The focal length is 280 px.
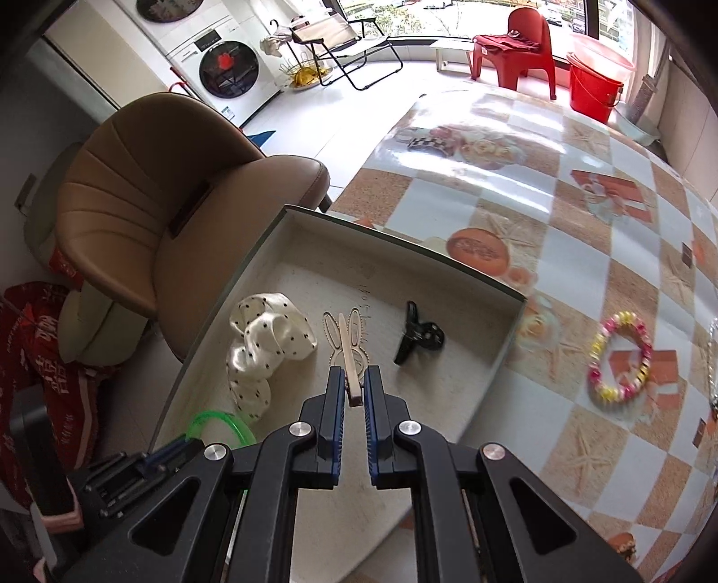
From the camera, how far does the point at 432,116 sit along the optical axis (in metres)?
0.266

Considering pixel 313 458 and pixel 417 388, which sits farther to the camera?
pixel 417 388

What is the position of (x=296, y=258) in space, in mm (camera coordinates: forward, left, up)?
(247, 51, 44)

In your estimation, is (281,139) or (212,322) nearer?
(212,322)

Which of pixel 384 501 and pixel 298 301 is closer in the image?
pixel 384 501

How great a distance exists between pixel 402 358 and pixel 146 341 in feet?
4.913

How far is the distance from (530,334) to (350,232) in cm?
15.6

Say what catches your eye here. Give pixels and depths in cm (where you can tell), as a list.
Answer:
- flat wooden hairpin [346, 337]: 13.6 cm
- table [584, 224]
- small black clip [418, 337]: 17.1 cm

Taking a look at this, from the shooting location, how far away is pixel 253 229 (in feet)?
1.563

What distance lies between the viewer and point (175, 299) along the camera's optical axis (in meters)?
0.495

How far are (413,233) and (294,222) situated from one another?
0.108 metres

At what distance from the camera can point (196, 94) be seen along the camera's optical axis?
4.035 feet

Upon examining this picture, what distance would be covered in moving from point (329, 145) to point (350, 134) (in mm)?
119

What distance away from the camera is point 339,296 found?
218 mm

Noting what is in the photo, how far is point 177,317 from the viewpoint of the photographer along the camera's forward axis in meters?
0.473

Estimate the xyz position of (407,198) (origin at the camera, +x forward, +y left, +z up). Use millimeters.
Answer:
(237, -51, 99)

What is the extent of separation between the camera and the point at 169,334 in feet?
1.546

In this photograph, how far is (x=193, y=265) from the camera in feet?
1.653
